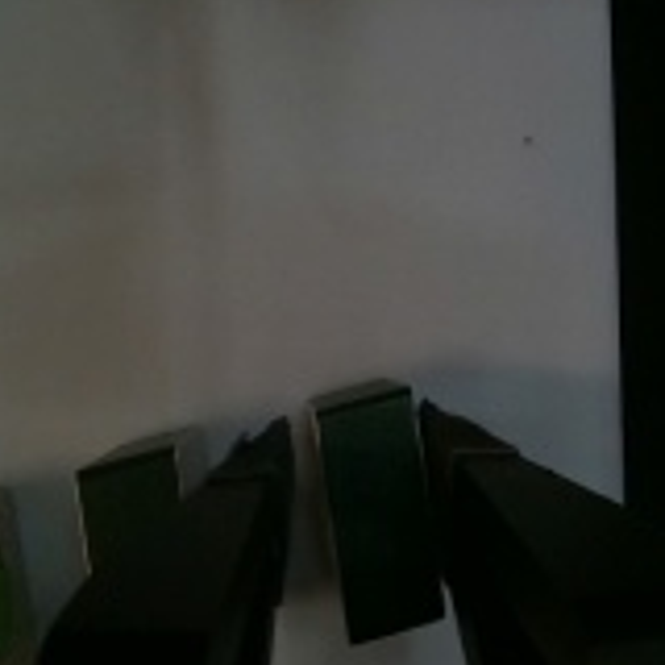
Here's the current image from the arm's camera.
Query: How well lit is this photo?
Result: It is quite dark, with the objects near the bottom mostly in shadow.
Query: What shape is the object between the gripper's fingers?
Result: A rectangular block
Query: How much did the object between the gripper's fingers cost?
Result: Can't tell from the photo
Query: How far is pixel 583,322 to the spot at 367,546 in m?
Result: 0.080
